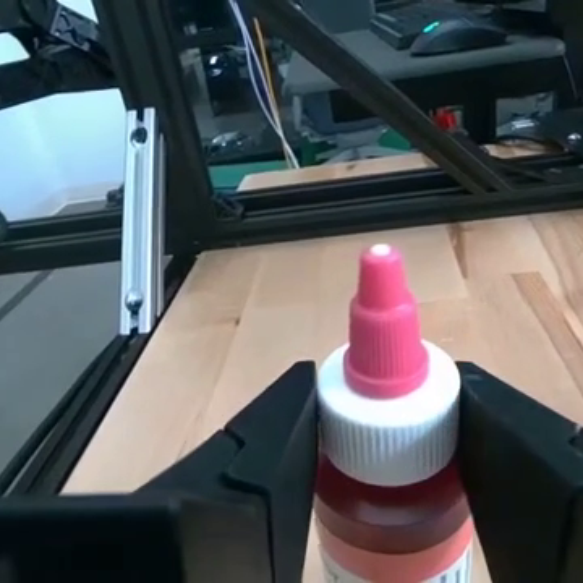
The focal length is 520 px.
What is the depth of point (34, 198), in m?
2.947
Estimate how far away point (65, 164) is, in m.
3.097
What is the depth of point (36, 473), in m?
0.219
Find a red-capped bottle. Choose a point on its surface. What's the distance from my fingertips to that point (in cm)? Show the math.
Where the fingertips would meet: at (390, 381), depth ≈ 10.9 cm
Red-capped bottle: at (392, 515), depth ≈ 9.2 cm
Ahead = object depth − fingertip depth = 9.2 − 10.9 = -1.7 cm
Right of the fingertips ≈ -0.1 cm
Down from the fingertips ≈ 2.1 cm
Straight-line distance = √(ahead² + right² + down²) = √((-1.7)² + (-0.1)² + 2.1²) = 2.7 cm
